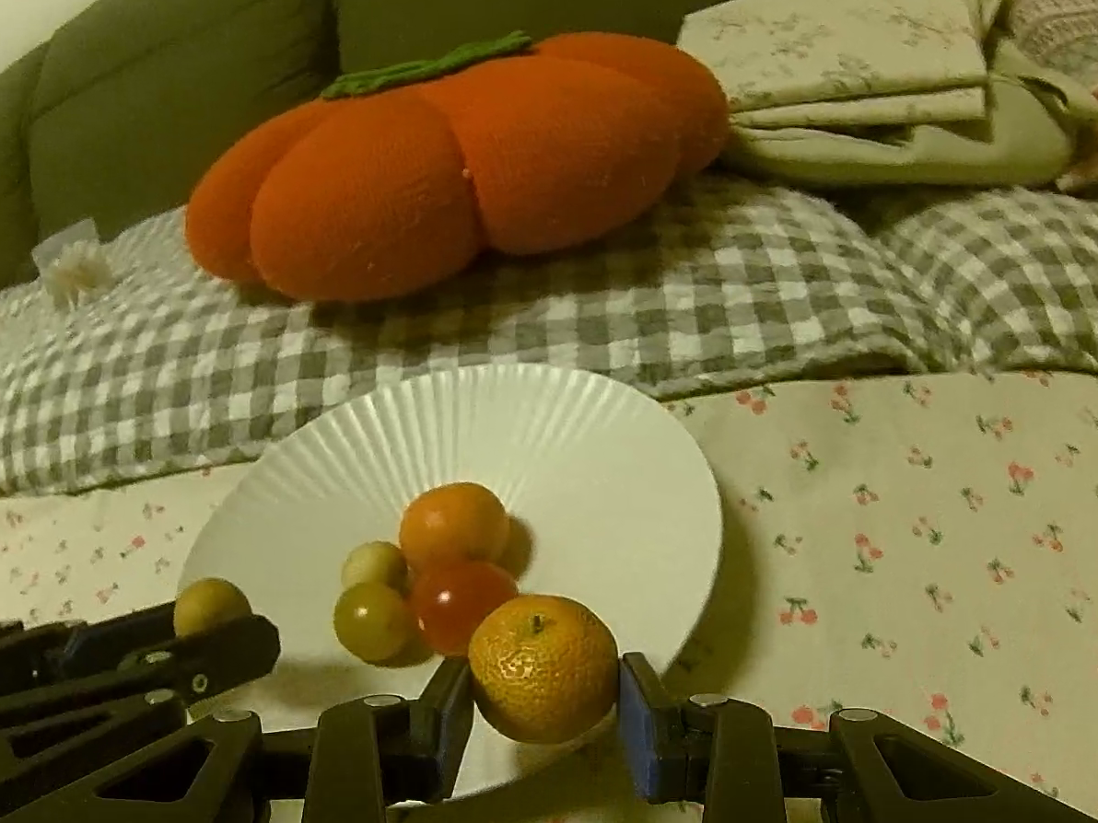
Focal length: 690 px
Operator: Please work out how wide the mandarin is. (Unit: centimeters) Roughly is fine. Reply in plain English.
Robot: A grasp on the mandarin requires a jaw opening of about 3 cm.
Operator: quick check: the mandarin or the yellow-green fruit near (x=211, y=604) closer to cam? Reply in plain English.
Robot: Of the mandarin and the yellow-green fruit near (x=211, y=604), the lower depth value goes to the mandarin.
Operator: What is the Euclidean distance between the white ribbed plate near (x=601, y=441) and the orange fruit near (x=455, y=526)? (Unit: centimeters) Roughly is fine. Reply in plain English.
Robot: Measured point to point, the white ribbed plate and the orange fruit near (x=455, y=526) are 7 cm apart.
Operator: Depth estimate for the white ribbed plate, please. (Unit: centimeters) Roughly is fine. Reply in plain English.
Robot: In this image, the depth of the white ribbed plate is roughly 28 cm.
